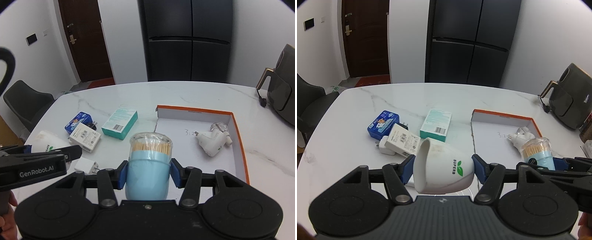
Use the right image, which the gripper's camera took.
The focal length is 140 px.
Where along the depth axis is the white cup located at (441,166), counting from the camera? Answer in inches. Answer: 4.4 in
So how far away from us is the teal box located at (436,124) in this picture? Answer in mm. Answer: 375 mm
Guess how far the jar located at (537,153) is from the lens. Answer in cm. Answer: 14.7 cm
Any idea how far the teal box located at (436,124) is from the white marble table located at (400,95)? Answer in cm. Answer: 22.7 cm
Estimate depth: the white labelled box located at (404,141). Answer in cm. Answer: 31.1 cm
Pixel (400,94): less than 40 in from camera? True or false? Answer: true
